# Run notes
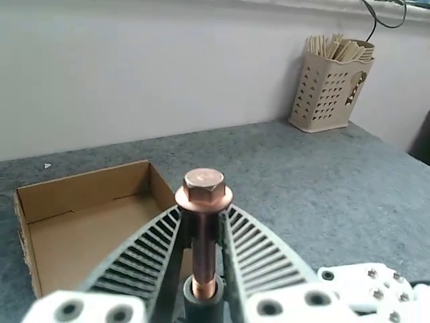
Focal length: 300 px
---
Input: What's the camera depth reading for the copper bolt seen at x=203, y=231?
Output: 4.3 inches
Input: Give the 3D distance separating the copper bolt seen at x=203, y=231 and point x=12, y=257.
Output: 11.8 inches
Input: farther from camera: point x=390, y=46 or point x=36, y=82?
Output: Point x=390, y=46
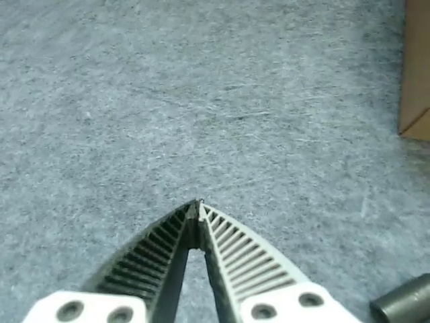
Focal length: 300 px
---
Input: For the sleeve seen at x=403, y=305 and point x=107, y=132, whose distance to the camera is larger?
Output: Point x=107, y=132
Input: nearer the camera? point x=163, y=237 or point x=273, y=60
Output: Point x=163, y=237
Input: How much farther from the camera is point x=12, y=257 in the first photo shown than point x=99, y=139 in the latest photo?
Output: 3.8 inches
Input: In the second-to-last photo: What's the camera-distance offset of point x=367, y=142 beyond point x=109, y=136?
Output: 6.2 inches
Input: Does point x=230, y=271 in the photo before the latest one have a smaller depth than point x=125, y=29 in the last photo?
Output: Yep
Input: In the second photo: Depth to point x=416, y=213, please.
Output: 6.9 inches
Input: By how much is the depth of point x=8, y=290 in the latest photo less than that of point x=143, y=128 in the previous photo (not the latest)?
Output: 13.8 inches
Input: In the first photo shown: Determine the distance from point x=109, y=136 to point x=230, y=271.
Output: 18.0 inches
